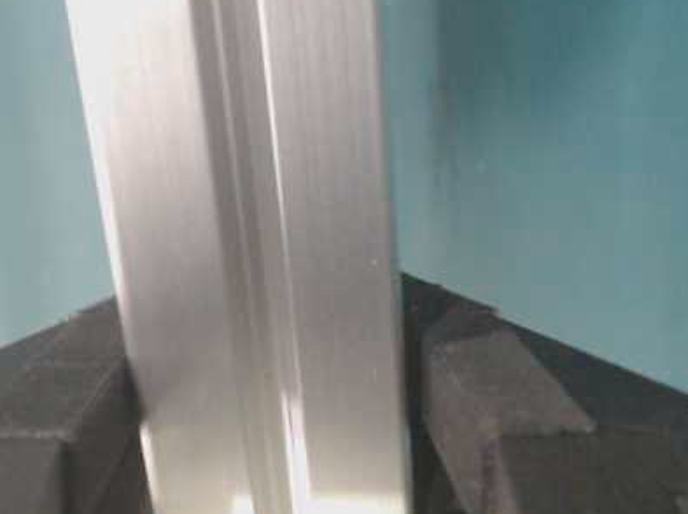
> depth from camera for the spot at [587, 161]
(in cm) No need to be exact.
I'd estimate 33 cm.
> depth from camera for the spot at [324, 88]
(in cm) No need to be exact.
I'd estimate 11 cm.
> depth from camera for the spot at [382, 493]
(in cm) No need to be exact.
I'd estimate 12 cm.
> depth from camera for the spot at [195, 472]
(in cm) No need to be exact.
I'd estimate 12 cm.
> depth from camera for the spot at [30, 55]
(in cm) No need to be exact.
I'd estimate 32 cm.
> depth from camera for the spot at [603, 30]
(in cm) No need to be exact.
I'd estimate 32 cm.
